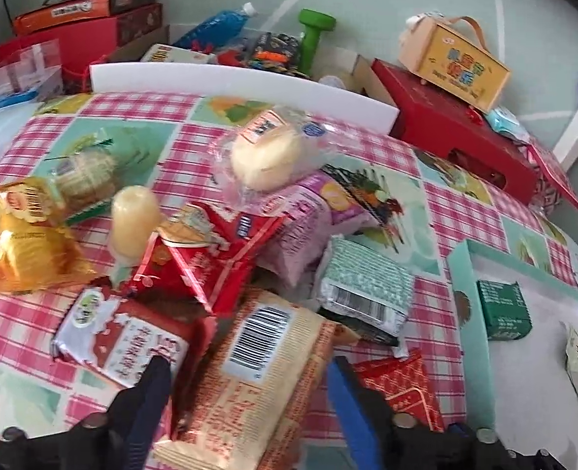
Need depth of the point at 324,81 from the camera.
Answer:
16.2 inches
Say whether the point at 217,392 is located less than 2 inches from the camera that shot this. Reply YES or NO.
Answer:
NO
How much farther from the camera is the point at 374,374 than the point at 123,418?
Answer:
3.6 inches
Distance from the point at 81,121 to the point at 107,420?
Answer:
12.0 inches
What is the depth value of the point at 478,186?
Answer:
13.6 inches
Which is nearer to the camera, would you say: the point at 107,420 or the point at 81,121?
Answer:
The point at 107,420
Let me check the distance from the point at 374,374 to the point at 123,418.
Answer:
5.3 inches
